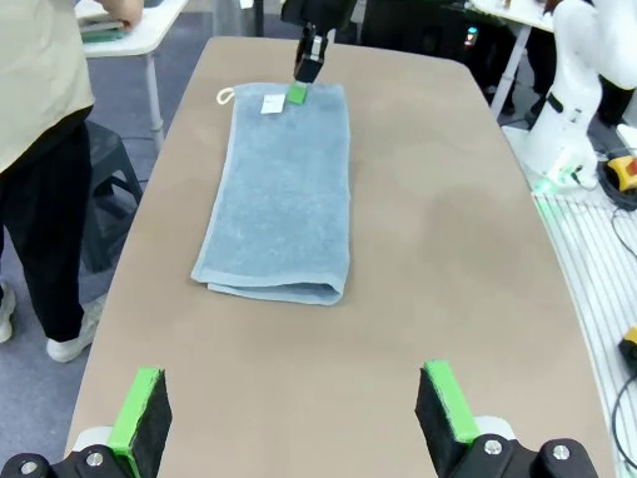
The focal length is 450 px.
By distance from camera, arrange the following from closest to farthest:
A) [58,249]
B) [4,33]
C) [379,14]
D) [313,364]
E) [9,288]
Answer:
[313,364], [4,33], [58,249], [9,288], [379,14]

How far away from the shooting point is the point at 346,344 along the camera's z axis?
479 mm

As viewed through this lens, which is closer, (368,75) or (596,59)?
(596,59)

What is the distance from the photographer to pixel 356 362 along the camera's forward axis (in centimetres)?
46.6

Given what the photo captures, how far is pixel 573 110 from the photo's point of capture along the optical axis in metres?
0.822

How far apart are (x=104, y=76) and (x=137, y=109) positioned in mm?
511

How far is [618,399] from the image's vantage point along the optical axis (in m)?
0.602

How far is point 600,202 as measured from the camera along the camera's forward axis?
3.077 ft

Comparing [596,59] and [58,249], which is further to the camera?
[58,249]

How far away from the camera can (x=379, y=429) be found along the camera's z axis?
0.420 m

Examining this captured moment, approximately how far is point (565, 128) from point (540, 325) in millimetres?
538

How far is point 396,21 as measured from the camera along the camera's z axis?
1987 mm

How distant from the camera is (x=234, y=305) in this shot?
1.624 ft

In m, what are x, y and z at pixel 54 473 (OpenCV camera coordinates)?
(-0.060, 0.054, 0.082)

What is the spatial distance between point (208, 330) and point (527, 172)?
799 millimetres

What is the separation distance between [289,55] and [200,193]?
17.71 inches

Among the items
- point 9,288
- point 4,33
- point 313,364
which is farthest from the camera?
point 9,288

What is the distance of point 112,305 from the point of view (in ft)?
1.549

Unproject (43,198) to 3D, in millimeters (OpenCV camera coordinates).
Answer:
(-549, -86, 791)

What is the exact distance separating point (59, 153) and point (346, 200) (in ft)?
1.890

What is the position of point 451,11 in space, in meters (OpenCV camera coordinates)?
(0.602, -1.013, 1.799)

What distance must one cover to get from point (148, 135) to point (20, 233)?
1323 mm

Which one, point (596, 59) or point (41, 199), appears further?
point (41, 199)
